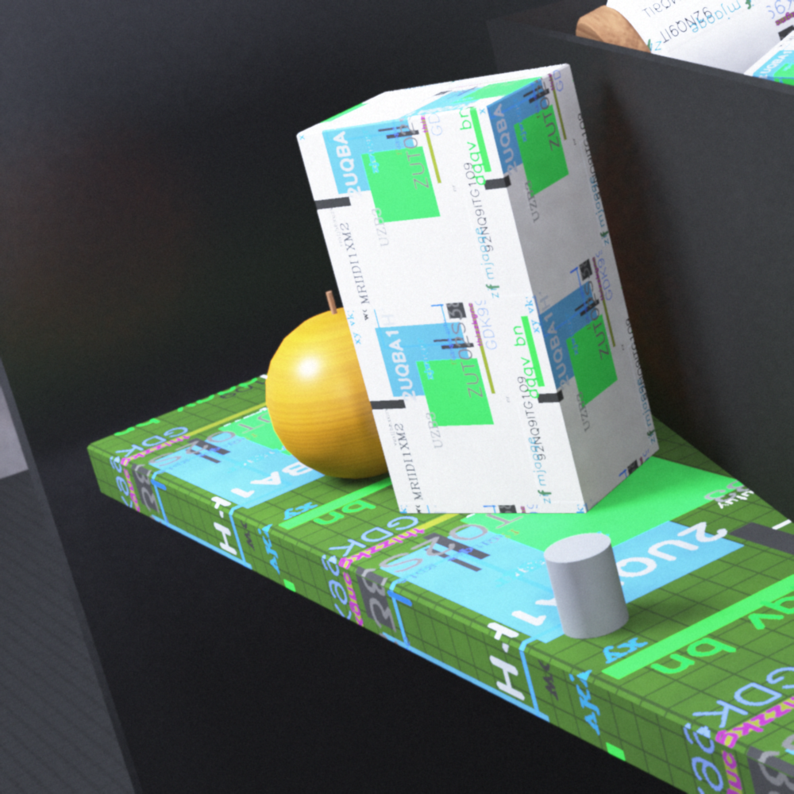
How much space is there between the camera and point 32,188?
1.134m

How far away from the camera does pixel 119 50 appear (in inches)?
45.17

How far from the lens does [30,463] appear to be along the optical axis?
1167 mm

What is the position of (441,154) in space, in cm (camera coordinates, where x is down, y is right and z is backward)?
(-9.3, 1.7, -77.4)

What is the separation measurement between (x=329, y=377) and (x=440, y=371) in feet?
0.247

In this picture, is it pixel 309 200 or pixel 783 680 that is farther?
pixel 309 200

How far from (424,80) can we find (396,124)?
1.544 ft

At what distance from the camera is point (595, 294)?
812 millimetres

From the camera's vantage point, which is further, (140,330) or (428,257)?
(140,330)

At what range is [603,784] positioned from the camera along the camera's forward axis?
4.528 ft

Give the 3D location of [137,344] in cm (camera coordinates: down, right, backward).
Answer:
(-3.0, -15.1, -117.7)

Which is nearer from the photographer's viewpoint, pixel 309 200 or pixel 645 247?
pixel 645 247

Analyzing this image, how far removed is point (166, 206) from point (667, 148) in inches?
19.00

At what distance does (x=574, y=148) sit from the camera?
2.636ft

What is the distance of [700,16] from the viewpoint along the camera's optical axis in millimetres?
884

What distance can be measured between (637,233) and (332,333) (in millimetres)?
145

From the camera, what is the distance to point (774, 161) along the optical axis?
64.3 centimetres

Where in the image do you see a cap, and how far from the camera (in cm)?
[586,586], 68.4 cm
